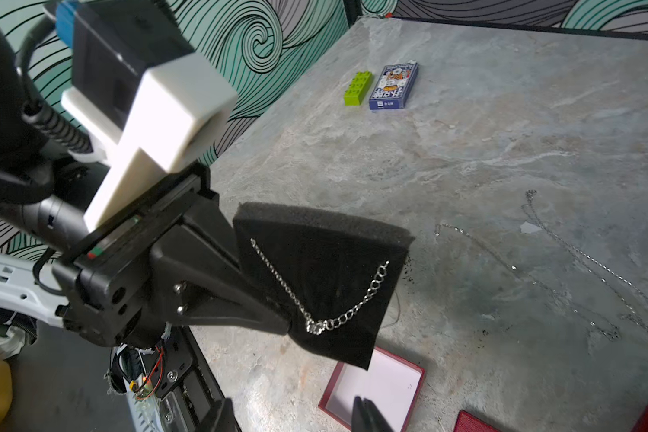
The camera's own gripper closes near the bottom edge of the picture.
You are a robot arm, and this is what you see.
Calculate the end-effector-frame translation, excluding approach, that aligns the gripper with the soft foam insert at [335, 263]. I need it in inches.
right 0.8 in / up 0.9 in
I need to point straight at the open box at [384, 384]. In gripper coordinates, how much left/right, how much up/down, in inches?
right 4.1 in / down 6.9 in
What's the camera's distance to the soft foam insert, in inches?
roughly 5.3 in
